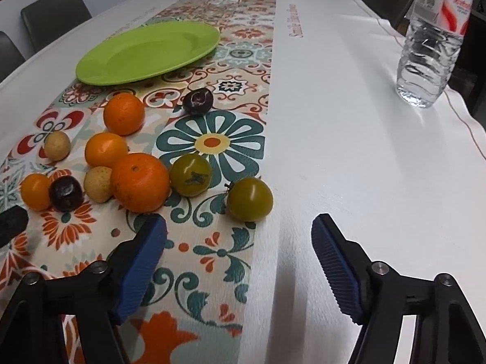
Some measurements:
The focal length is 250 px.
<question>Can you see whether the green plate or the small orange fruit at pixel <138, 177> is farther from the camera?</question>
<answer>The green plate, I'd say.</answer>
<question>Not the length, the width: how wide is the green fruit at pixel <250, 201>, in millimetres?</question>
<answer>28 mm</answer>
<question>Looking at the green tomato at pixel <190, 173>, how wide is it, in millimetres?</question>
<answer>Something like 27 mm.</answer>
<question>Depth to the green fruit at pixel <250, 201>, please. Report lengths in millimetres.</question>
<answer>It's 146 mm away.</answer>
